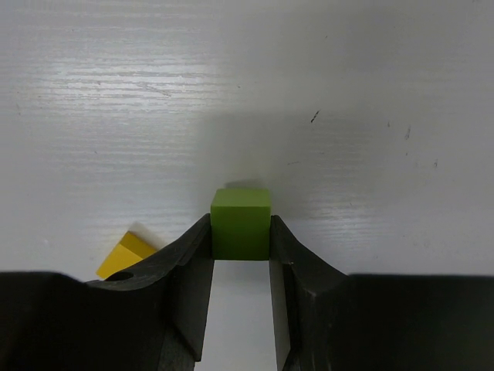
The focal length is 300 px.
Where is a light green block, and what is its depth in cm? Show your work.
Position in the image: (241, 209)
Opposite edges: (210, 221), (270, 222)
Size in the image = √((270 - 210)² + (222 - 221)²) = 60 px
Physical size ≈ 2.5 cm
Distance from the camera = focal length · physical size / size in the image = 300 · 2.5 / 60 = 12.5 cm
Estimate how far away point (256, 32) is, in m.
0.129
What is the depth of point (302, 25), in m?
0.129
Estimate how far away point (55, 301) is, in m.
0.036
